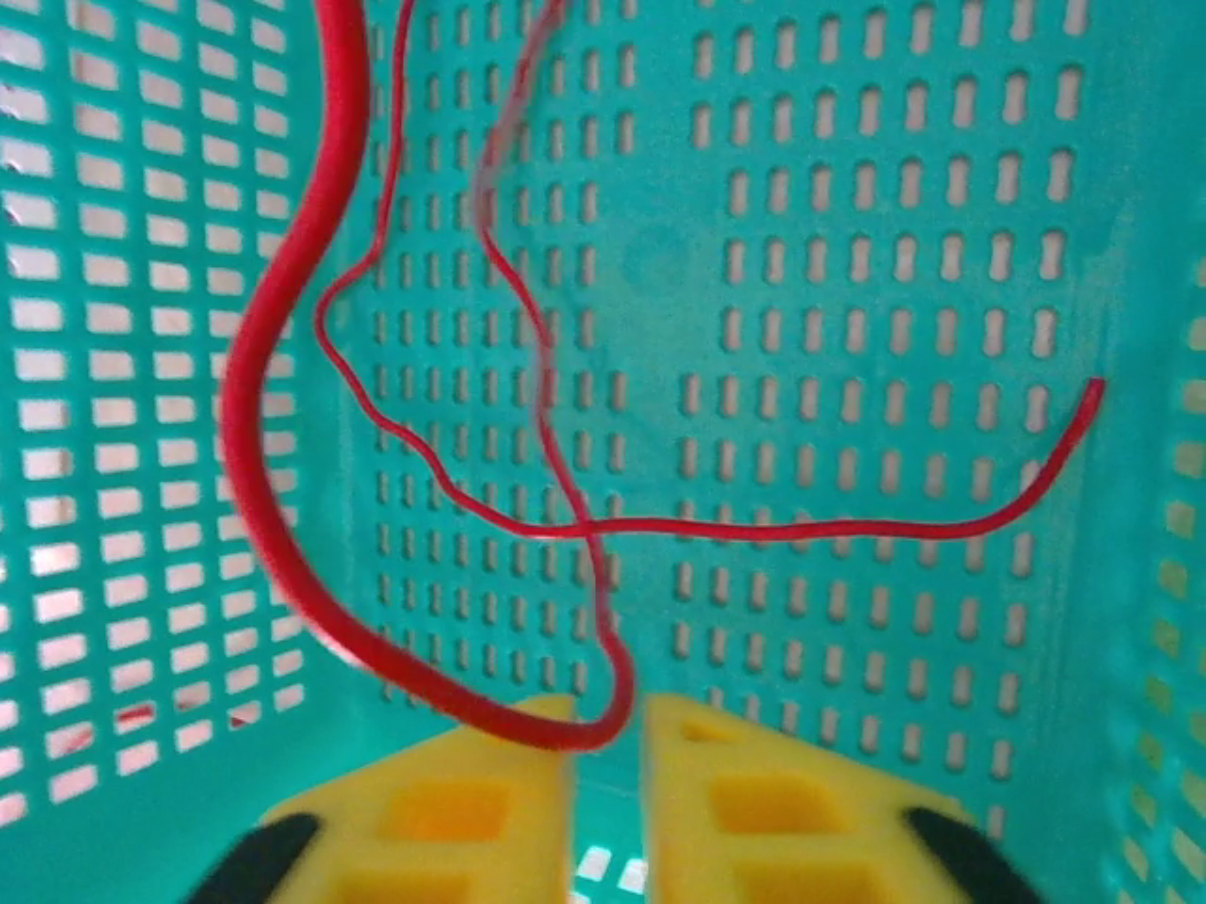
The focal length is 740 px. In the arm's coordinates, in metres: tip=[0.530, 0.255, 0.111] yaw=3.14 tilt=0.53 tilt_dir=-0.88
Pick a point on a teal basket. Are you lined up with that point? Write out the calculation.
Teal basket: at (839, 245)
Where the gripper would land: (733, 581)
Error right in the image ≈ 0.024 m
Error up in the image ≈ 0.075 m
Image right, in the arm's axes = (cos(yaw), sin(yaw)) = (cos(3.14), sin(3.14)) = (-1.000, 0.002)
Image up, in the arm's axes = (-sin(yaw), cos(yaw)) = (-0.002, -1.000)
Move = error right × image right + error up × image up = 0.024 × (-1.000, 0.002) + 0.075 × (-0.002, -1.000) = (-0.024, -0.075) m
Target = tip + move = (0.530, 0.255) + (-0.024, -0.075) = (0.506, 0.180) m
Length of the move = √((-0.024)² + (-0.075)²) = 0.079 m
Lined up (within 0.02 m)? 0.079 ≥ 0.02, so no
